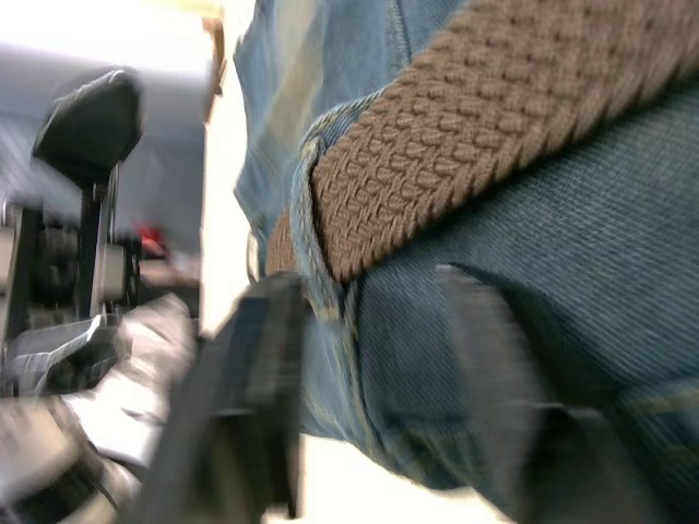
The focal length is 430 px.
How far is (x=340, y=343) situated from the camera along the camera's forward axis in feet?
0.382

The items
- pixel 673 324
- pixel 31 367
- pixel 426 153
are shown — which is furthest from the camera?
pixel 31 367

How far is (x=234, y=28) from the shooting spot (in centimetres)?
63.6

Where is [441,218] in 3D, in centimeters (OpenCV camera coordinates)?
(2.0, -0.8, 9.0)

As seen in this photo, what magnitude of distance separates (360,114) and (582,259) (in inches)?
2.41

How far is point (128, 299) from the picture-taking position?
0.185 m

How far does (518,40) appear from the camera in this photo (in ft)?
0.244

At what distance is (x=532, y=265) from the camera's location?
0.082 m

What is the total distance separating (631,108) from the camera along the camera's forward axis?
65mm

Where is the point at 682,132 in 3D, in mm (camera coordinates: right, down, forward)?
(49, -19, 62)

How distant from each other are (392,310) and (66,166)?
0.490 feet

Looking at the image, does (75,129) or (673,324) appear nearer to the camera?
(673,324)

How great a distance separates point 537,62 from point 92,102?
148mm

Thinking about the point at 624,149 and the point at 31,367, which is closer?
the point at 624,149

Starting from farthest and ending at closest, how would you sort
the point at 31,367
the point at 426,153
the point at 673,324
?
the point at 31,367
the point at 426,153
the point at 673,324

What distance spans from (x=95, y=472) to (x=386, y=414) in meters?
0.235

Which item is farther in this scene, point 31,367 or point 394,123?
point 31,367

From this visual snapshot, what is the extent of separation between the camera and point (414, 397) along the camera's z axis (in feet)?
0.349

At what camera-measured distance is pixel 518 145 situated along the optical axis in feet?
0.253

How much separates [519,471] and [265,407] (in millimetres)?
39

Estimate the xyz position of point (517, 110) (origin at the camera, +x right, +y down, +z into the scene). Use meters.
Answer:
(0.030, -0.026, 0.076)

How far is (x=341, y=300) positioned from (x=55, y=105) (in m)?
0.132

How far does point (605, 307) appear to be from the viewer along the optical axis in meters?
0.073
